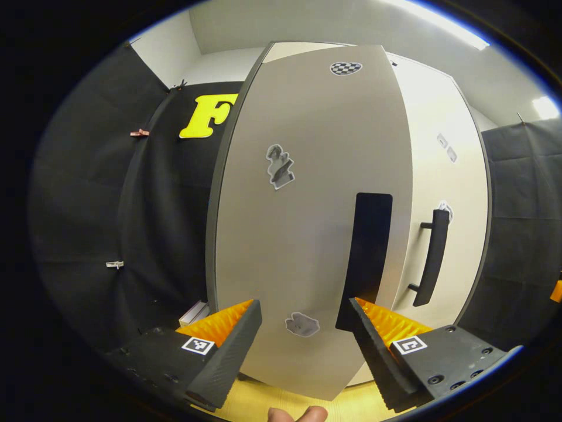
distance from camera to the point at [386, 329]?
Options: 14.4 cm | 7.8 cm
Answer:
7.8 cm
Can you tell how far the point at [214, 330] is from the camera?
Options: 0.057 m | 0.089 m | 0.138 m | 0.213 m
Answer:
0.089 m
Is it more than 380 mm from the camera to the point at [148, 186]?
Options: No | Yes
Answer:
Yes
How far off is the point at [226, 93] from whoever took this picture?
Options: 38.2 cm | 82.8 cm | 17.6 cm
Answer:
82.8 cm
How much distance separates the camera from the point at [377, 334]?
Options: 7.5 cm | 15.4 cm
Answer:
7.5 cm
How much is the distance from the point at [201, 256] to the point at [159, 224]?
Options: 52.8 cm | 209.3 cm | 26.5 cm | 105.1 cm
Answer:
26.5 cm
